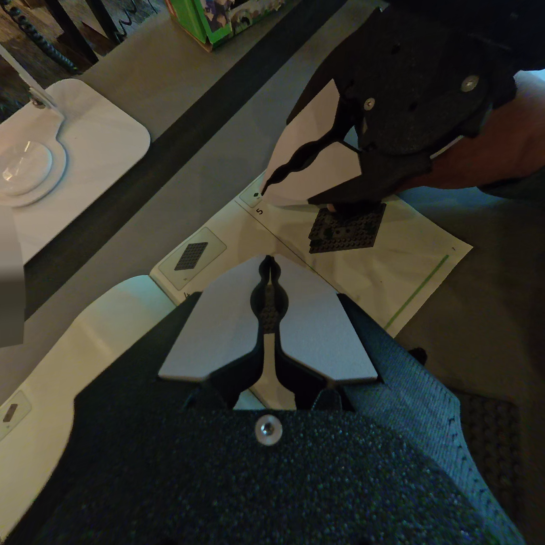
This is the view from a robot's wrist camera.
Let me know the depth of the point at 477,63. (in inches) Roughly 3.7 in from the viewpoint.
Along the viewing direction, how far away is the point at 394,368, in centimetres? Around 6.6 cm.
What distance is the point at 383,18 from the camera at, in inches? It's roughly 4.5 in from the lens.
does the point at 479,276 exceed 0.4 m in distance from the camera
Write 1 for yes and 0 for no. 0
